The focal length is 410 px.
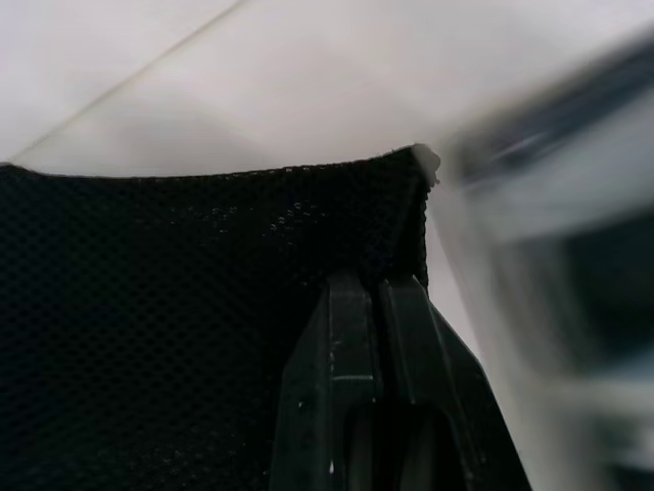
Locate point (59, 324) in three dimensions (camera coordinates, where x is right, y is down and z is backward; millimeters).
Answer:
(-82, 24, -122)

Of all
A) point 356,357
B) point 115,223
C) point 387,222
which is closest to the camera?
point 356,357

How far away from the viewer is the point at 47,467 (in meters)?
0.112

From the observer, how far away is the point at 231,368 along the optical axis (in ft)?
0.360

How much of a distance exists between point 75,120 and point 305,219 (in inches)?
4.58

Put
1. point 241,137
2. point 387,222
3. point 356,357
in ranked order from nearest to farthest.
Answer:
point 356,357 < point 387,222 < point 241,137

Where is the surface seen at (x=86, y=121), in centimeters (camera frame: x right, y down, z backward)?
(-9.8, -5.1, -16.2)

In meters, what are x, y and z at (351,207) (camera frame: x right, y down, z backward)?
(0.006, -0.011, -0.108)

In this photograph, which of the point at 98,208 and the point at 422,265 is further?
the point at 98,208

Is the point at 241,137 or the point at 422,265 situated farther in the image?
the point at 241,137

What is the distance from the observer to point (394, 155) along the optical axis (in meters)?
0.106

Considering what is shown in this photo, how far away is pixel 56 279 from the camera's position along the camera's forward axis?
12.6 centimetres

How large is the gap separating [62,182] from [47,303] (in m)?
0.041

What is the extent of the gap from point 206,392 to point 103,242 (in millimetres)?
59

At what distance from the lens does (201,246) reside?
120 millimetres

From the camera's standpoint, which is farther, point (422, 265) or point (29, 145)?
point (29, 145)

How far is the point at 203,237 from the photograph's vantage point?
0.396 ft

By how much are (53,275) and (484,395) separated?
0.130 m

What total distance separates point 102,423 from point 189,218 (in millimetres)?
64

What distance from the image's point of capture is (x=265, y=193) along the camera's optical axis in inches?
4.69

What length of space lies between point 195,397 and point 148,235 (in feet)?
0.168

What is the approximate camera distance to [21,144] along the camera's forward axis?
153mm

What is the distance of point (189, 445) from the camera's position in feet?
0.353
